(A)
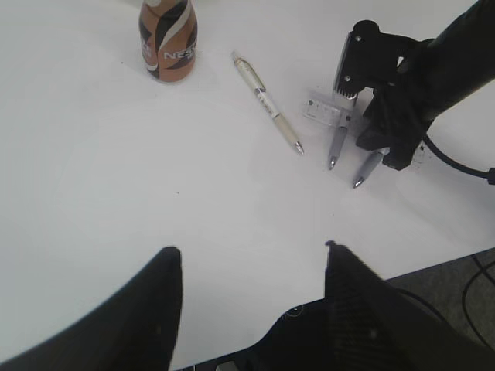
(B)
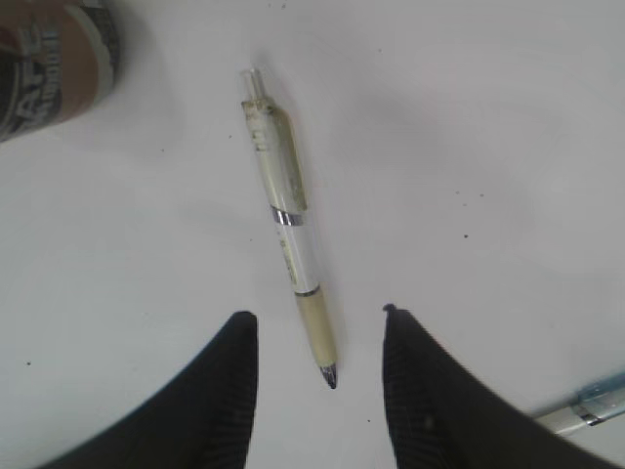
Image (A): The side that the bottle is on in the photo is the left.
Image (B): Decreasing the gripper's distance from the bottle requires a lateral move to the left.
